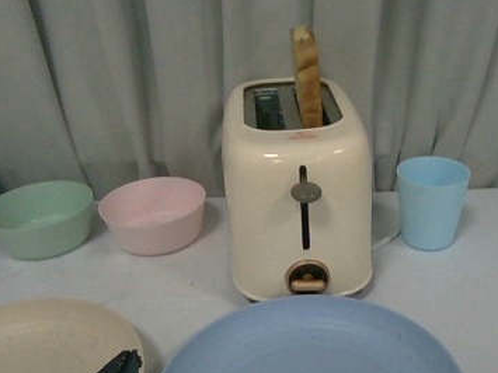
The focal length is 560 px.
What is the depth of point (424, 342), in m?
0.442
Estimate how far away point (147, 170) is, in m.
0.684
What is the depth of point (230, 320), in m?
0.468
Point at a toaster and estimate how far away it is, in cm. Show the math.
Location: (298, 182)
Endpoints: (226, 192), (371, 183)
Apparent span = sqrt((371 - 226)^2 + (192 - 183)^2) = 145 px
Real span: about 12.3 cm
Depth = focal length * real span / apparent span = 560 * 12.3 / 145 = 47.5 cm
